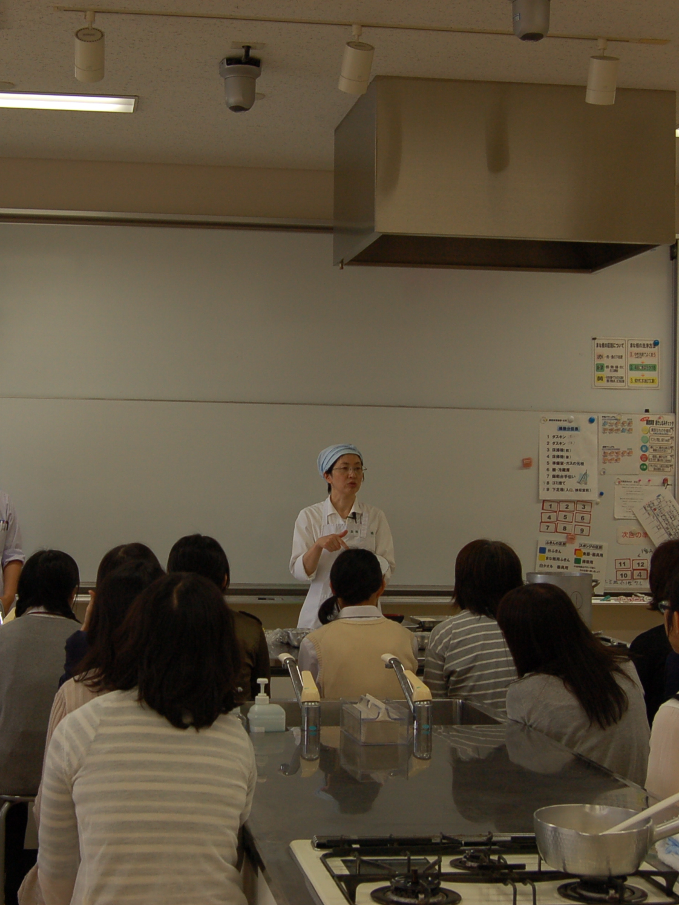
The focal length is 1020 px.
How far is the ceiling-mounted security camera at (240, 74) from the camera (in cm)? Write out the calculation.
Opposite edges: (243, 46), (243, 111)
Actual span ≈ 22.4 cm
Span in the image = 111 - 46 = 65 px
Depth = focal length × actual span / span in the image = 1020 × 22.4 / 65 = 351.5 cm
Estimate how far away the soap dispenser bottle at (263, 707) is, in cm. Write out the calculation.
Opposite edges: (266, 679), (266, 732)
Actual span ≈ 12.4 cm
Span in the image = 732 - 679 = 53 px
Depth = focal length × actual span / span in the image = 1020 × 12.4 / 53 = 238.6 cm
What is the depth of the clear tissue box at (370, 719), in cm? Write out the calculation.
Opposite edges: (340, 720), (408, 720)
Actual span ≈ 15.4 cm
Span in the image = 408 - 340 = 68 px
Depth = focal length × actual span / span in the image = 1020 × 15.4 / 68 = 231.0 cm
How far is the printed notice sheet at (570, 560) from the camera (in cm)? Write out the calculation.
Opposite edges: (537, 550), (605, 561)
Actual span ≈ 33.8 cm
Span in the image = √((605 - 537)² + (561 - 550)²) = 69 px
Depth = focal length × actual span / span in the image = 1020 × 33.8 / 69 = 499.7 cm
